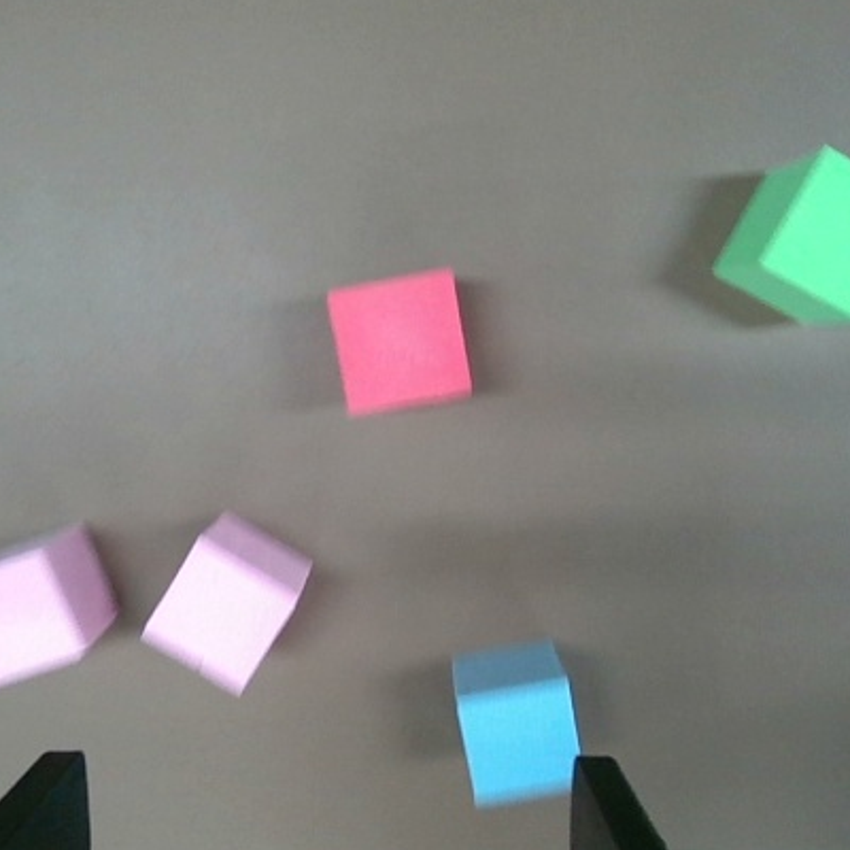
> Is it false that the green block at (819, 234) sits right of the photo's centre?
no
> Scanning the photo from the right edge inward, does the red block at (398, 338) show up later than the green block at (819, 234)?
yes
